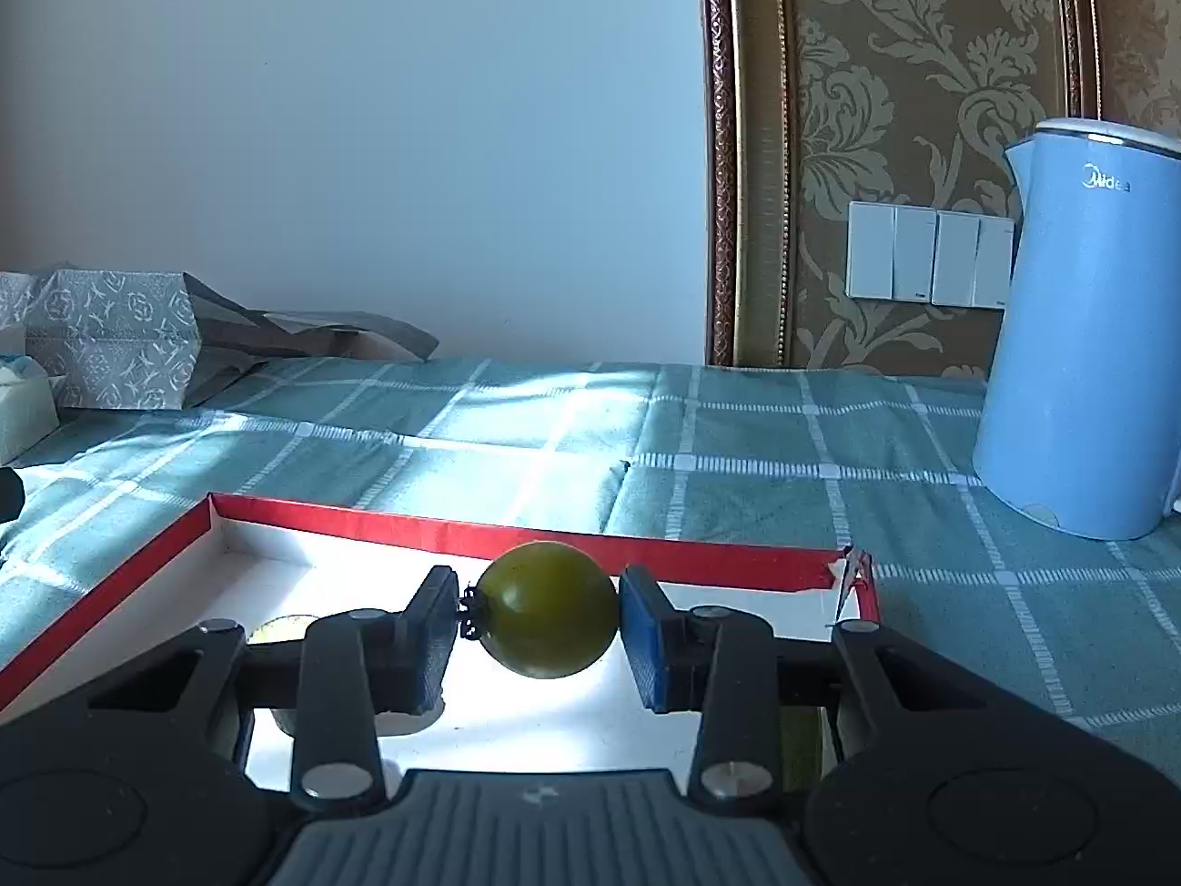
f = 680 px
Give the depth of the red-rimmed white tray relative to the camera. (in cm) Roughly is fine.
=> roughly 30 cm
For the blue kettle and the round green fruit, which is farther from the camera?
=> the blue kettle
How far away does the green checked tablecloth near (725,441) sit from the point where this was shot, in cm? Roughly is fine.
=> roughly 43 cm
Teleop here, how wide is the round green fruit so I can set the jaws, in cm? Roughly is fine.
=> roughly 3 cm
